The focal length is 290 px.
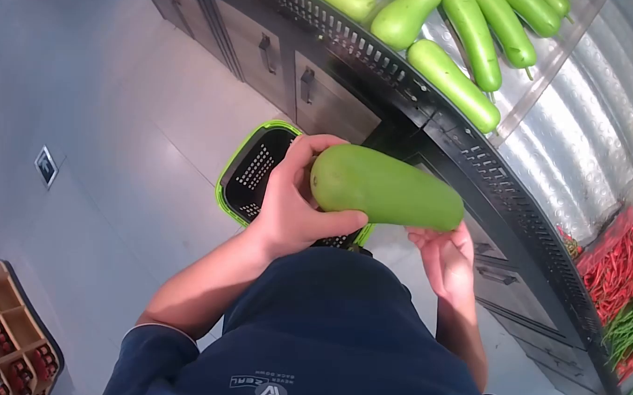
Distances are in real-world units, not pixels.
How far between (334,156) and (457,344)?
354 millimetres

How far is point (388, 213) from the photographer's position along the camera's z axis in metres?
0.26

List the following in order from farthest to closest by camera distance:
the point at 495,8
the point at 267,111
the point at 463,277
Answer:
the point at 267,111 → the point at 495,8 → the point at 463,277

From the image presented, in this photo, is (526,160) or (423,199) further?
(526,160)

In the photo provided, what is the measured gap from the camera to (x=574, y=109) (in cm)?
43.1

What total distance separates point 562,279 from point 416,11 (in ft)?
2.47

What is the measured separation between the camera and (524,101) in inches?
17.61

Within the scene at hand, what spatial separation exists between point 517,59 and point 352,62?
35.6 centimetres

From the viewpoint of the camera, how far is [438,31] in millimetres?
478

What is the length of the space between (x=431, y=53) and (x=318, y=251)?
411mm

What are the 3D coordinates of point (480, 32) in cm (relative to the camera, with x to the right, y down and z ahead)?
(30.2, -30.6, 40.0)

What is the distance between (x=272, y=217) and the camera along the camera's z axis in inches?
10.43

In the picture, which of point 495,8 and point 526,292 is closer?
point 495,8

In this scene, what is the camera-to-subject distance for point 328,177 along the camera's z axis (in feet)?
0.80

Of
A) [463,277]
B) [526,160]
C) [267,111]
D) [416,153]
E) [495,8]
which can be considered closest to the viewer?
[463,277]

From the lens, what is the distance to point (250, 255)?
0.915 feet

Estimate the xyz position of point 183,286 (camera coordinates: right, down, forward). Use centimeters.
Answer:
(-15.5, 10.3, 29.7)

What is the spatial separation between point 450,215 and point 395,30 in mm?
338

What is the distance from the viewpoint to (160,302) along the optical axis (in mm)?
299

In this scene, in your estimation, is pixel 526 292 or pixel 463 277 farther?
pixel 526 292

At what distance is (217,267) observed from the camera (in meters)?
0.29

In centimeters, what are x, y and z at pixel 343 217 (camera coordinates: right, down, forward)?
(2.3, 1.7, 24.5)

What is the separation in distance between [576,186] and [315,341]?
0.68 meters
